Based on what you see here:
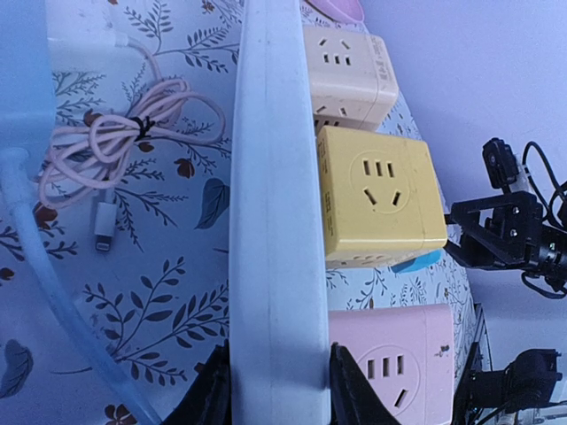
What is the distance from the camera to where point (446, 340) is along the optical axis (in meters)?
0.11

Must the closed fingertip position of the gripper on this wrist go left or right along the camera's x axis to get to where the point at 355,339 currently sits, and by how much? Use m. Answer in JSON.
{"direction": "right", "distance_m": 0.027}

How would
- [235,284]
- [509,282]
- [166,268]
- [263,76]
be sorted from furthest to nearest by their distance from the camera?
[509,282]
[166,268]
[263,76]
[235,284]

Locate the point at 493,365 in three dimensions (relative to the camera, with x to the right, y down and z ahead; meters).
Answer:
(0.497, 0.368, 0.521)

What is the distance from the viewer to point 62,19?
0.324 feet

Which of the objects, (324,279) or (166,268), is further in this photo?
(166,268)

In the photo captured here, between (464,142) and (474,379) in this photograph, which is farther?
(464,142)

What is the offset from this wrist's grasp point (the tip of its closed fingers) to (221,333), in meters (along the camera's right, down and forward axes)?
(-0.030, 0.012, 0.050)

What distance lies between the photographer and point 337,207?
0.388 ft

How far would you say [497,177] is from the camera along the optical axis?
0.28 meters

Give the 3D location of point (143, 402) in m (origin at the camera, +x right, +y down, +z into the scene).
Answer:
(-0.060, 0.086, 0.105)

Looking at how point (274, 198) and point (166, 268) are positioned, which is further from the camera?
point (166, 268)

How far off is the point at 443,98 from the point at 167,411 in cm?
59.9

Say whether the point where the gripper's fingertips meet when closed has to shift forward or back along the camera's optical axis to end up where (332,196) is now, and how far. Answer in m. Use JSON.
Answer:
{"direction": "forward", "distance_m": 0.026}

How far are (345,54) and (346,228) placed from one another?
3.89 inches

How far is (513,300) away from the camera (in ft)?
1.56

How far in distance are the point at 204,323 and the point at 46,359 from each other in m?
0.08

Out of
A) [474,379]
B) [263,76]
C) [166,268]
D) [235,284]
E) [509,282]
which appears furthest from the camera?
[509,282]

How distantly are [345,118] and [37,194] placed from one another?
161mm

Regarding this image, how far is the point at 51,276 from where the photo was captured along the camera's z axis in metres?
0.10

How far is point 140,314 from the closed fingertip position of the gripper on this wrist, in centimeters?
6.8

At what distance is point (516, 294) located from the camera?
46.9 centimetres

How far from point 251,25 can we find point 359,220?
0.324 feet

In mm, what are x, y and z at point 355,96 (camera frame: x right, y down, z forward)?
(40, -59, 150)

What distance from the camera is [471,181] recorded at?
48.7cm

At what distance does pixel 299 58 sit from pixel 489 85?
503mm

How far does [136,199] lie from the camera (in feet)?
0.44
